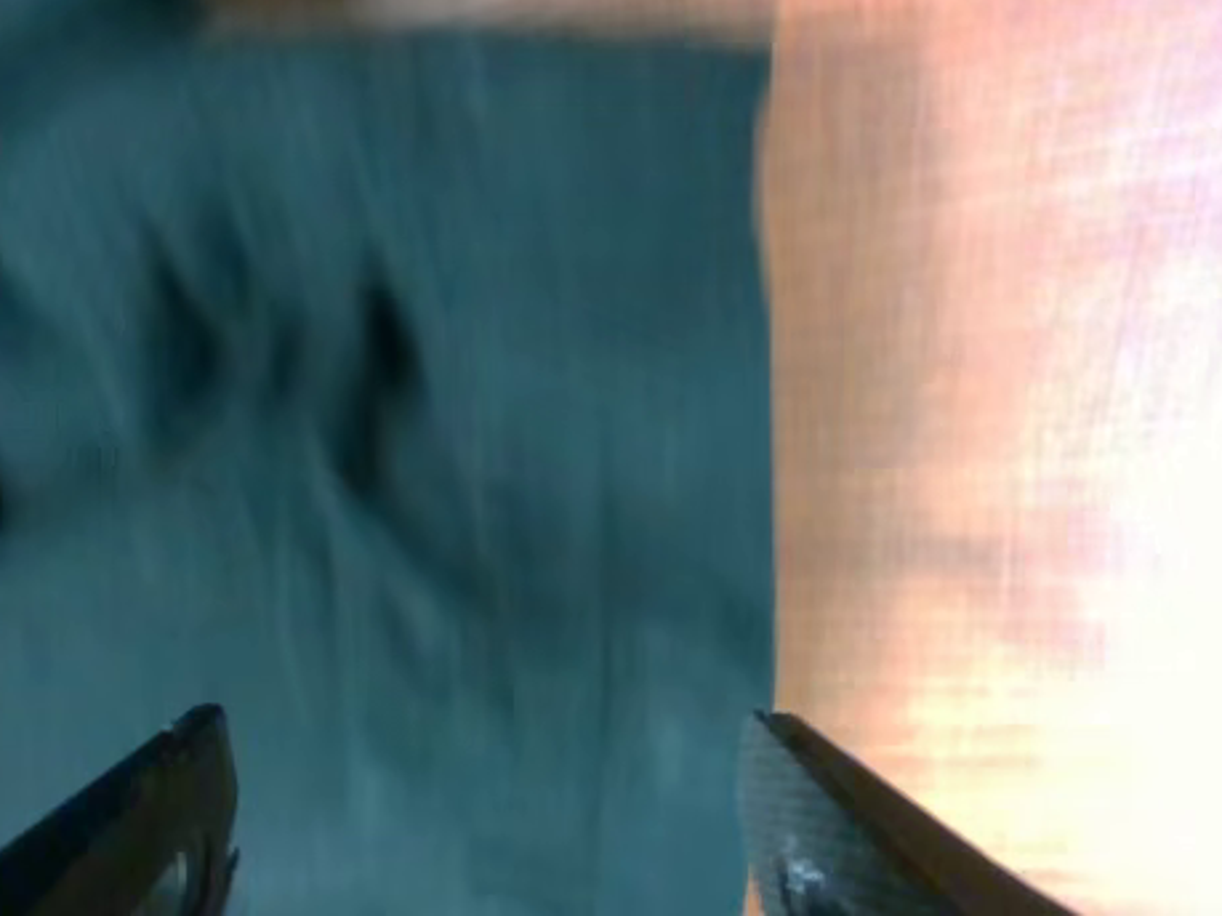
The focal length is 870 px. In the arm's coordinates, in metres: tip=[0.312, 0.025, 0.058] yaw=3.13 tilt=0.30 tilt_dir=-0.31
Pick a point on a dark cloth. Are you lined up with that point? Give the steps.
Dark cloth: at (232, 395)
Going straight down, the gripper lands at: (610, 511)
Offset right in the picture ≈ -0.074 m
Offset up in the picture ≈ 0.016 m
Picture right, in the arm's axes = (cos(yaw), sin(yaw)) = (cos(3.13), sin(3.13)) = (-1.000, 0.012)
Picture up, in the arm's axes = (-sin(yaw), cos(yaw)) = (-0.012, -1.000)
Move = offset right × picture right + offset up × picture up = -0.074 × (-1.000, 0.012) + 0.016 × (-0.012, -1.000) = (0.074, -0.017) m
Target = tip + move = (0.312, 0.025) + (0.074, -0.017) = (0.386, 0.008) m
Distance to move = √(0.074² + (-0.017)²) = 0.076 m
Lined up (within 0.02 m)? 0.076 ≥ 0.02, so no
